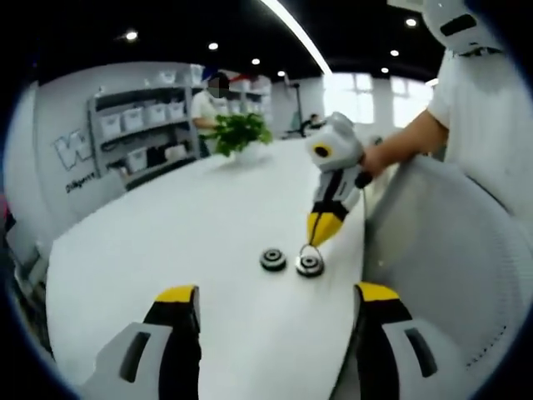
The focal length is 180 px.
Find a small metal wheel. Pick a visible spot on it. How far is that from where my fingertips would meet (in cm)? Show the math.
Where the fingertips would meet: at (277, 288), depth ≈ 11.6 cm
Small metal wheel: at (272, 260), depth ≈ 27.3 cm
Forward = object depth − fingertip depth = 27.3 − 11.6 = 15.7 cm
Right of the fingertips ≈ -0.3 cm
Down from the fingertips ≈ 2.8 cm
Straight-line distance = √(forward² + right² + down²) = √(15.7² + (-0.3)² + 2.8²) = 16.0 cm
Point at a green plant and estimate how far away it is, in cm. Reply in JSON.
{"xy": [236, 131], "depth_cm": 81.8}
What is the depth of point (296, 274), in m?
0.263
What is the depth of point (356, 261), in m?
0.269
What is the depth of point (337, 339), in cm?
15.6
